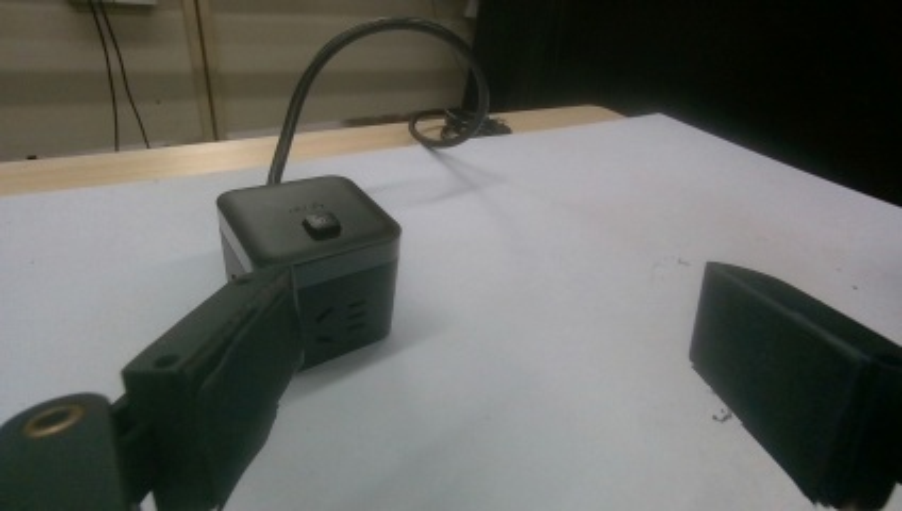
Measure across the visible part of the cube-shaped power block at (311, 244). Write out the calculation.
Actual span: about 7.8 cm
Edges: (302, 182), (329, 358)
Span in pixels = sqrt((329 - 302)^2 + (358 - 182)^2) = 178 px
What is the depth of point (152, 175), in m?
0.345
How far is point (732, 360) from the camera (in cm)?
7.9
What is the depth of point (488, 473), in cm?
16.6
